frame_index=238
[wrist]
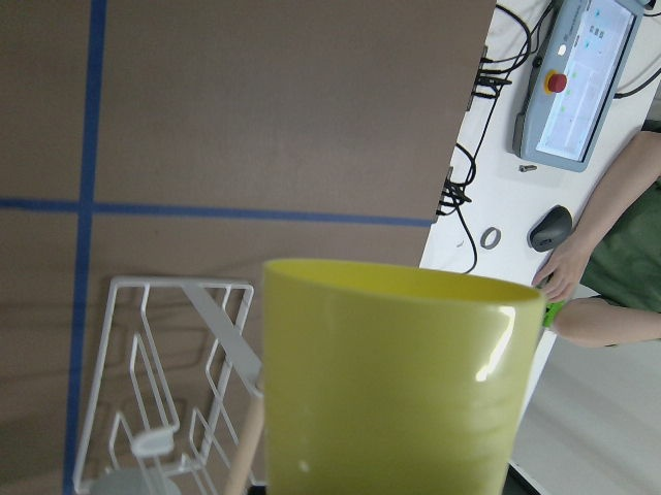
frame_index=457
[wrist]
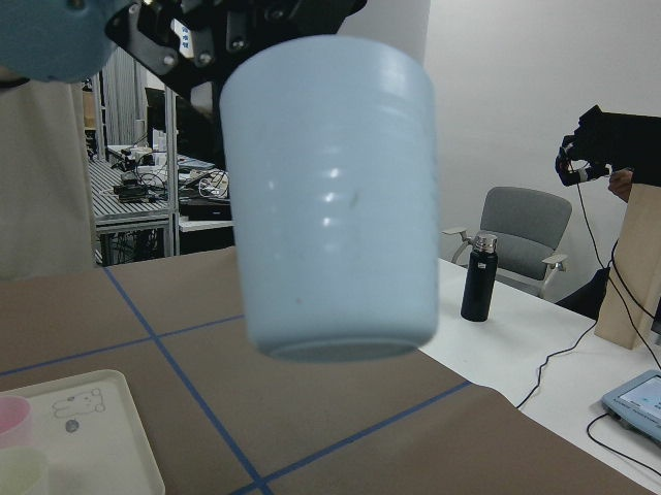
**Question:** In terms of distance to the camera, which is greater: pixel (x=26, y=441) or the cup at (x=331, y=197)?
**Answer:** pixel (x=26, y=441)

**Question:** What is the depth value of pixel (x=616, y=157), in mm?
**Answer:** 1127

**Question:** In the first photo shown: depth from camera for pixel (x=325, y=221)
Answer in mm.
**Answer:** 513

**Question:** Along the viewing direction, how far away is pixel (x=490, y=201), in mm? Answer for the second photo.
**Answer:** 2619

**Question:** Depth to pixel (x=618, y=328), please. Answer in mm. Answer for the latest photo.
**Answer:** 1181

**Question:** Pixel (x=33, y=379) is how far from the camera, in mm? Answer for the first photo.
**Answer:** 401

